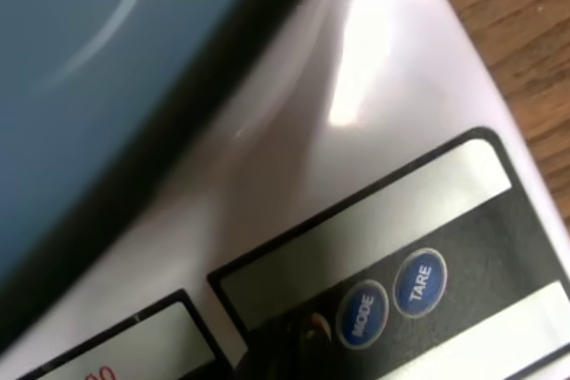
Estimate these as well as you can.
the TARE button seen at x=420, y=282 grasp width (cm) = 1
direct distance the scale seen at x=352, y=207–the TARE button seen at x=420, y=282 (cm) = 2
